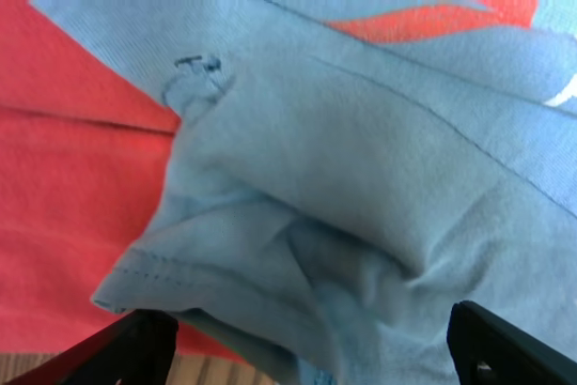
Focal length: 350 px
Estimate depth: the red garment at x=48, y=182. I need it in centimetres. 10.4
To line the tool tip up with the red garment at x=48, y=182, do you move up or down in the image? up
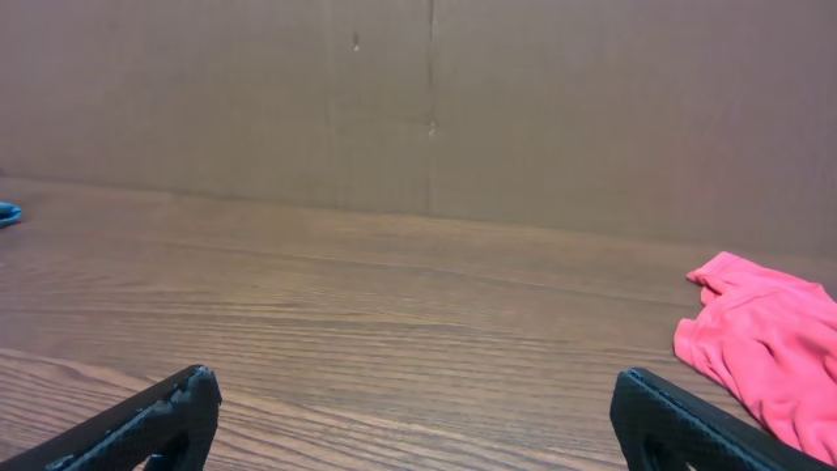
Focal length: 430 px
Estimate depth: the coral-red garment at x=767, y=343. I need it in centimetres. 36.5
